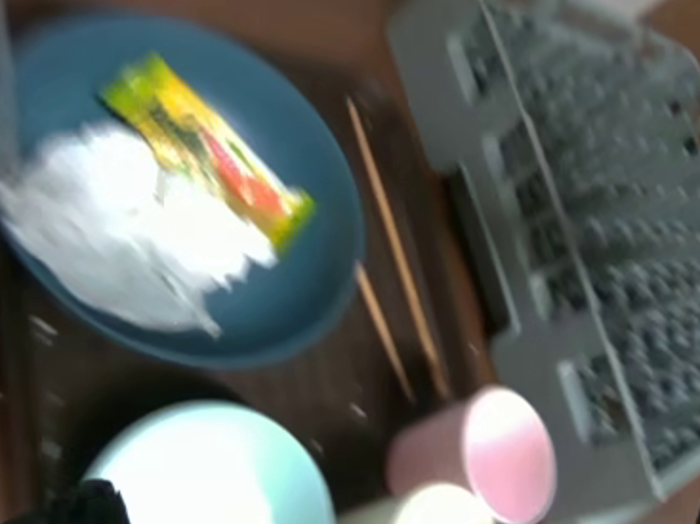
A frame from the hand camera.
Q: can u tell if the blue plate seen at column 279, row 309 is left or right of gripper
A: left
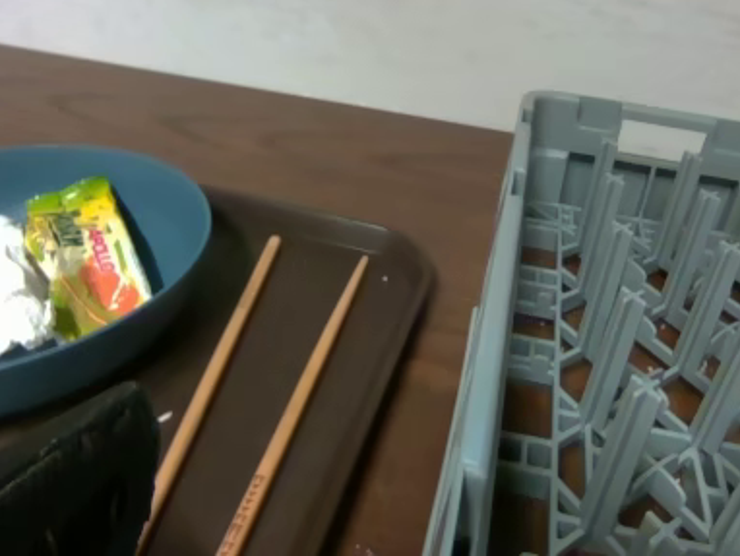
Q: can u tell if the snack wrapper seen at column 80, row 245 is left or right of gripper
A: left
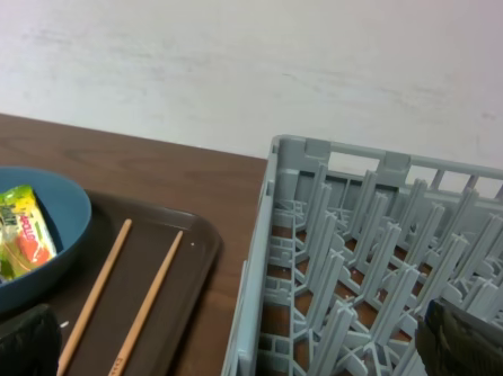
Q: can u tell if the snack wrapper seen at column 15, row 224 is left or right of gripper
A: left
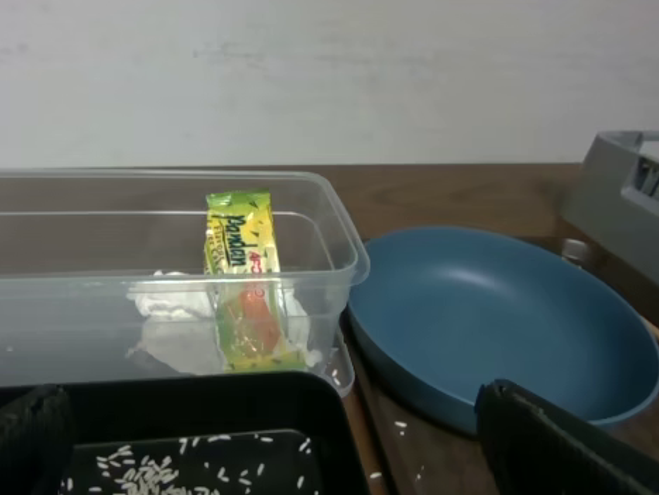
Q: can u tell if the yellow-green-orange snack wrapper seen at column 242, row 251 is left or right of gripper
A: left
